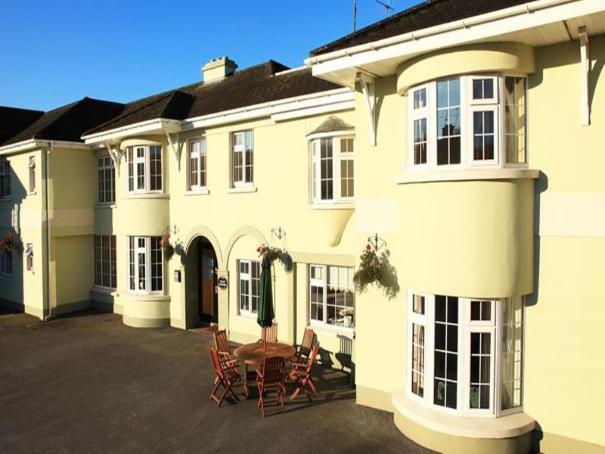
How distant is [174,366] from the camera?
13156 mm

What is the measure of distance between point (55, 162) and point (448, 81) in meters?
16.5

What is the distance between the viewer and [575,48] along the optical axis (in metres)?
7.82

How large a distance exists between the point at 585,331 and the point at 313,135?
7482 mm

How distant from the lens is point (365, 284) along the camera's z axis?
995 centimetres

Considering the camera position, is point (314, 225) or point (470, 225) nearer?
point (470, 225)

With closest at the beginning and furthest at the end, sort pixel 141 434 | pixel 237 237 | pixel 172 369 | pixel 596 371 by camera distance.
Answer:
pixel 596 371, pixel 141 434, pixel 172 369, pixel 237 237

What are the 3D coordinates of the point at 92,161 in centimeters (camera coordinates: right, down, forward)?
(-881, -275, 2028)

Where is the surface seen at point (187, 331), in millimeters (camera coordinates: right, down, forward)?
(-4006, 3636, 16891)

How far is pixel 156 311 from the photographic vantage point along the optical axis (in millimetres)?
17297

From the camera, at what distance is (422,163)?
883 cm

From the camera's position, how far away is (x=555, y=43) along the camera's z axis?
7953 millimetres

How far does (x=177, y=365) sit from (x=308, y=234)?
5.07 m

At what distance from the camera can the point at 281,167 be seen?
45.9ft

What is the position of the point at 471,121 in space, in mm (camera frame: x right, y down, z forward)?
(2829, -1766, 8086)

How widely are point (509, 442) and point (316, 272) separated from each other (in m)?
6.71

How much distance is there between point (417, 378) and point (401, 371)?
2.11 ft

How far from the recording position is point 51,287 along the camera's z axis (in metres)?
19.4

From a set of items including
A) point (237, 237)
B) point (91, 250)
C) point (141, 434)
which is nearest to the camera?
point (141, 434)

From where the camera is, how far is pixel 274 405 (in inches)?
414

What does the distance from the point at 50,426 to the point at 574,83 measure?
38.0ft

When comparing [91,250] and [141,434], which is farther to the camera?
[91,250]

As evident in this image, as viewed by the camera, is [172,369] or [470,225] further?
[172,369]
